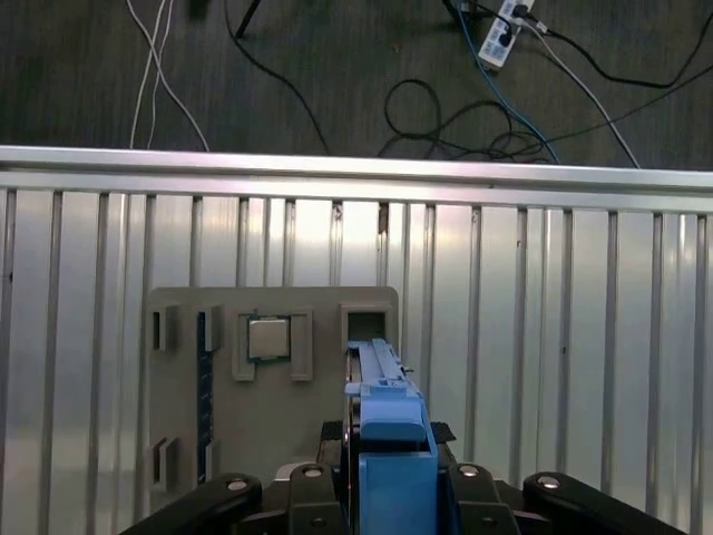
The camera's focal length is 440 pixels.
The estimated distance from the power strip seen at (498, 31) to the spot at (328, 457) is 1.4 meters.
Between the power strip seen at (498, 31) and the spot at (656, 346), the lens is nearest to the spot at (656, 346).
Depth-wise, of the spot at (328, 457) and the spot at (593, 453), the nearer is the spot at (328, 457).
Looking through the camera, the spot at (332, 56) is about 1.2 meters away.
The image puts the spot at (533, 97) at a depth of 1.2 meters.
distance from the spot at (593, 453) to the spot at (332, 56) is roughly 1.2 meters
